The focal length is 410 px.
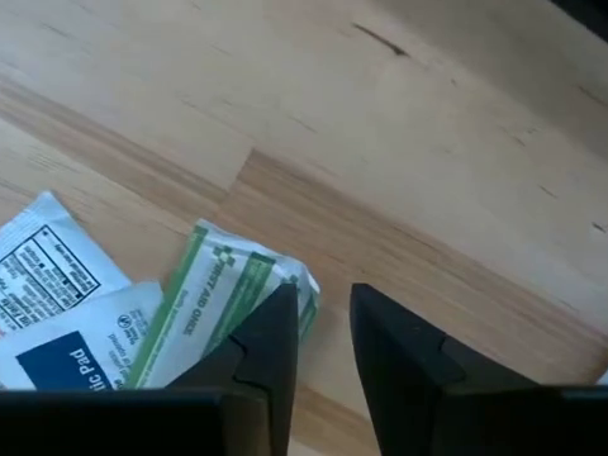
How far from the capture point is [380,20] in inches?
3.85

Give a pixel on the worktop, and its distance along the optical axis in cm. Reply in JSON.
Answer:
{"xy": [485, 165], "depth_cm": 10.7}

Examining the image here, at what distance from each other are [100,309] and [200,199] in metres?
0.039

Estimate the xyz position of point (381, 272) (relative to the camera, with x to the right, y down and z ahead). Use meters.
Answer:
(0.021, 0.012, 0.111)

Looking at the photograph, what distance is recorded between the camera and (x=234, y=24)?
3.76 inches

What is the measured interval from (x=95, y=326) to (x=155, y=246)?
26 mm

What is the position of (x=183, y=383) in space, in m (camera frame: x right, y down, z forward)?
(-0.017, 0.022, 0.058)

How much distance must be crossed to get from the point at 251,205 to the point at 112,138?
0.124 feet

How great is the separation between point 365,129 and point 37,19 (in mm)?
82

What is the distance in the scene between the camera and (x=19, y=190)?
100 millimetres

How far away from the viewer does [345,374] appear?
11.6cm

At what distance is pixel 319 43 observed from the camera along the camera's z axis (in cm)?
9.8

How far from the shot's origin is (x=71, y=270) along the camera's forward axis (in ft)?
0.337

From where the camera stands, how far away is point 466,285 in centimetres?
11.3

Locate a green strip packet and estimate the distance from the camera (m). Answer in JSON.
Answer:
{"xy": [215, 294], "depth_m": 0.105}

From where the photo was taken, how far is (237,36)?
0.315ft
